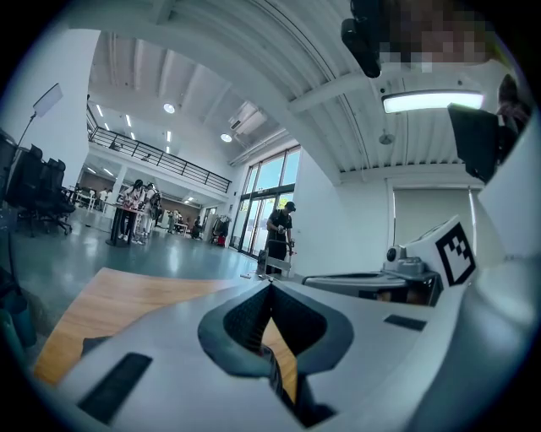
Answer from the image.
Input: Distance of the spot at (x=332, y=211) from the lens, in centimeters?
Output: ~272.4 centimeters
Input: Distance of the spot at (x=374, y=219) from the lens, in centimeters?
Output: ~205.2 centimeters
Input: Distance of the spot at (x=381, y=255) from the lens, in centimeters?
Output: ~178.6 centimeters
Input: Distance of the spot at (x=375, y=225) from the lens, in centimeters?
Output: ~200.6 centimeters
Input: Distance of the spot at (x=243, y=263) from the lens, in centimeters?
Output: ~359.1 centimeters
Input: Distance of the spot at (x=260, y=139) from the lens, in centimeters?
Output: ~507.8 centimeters
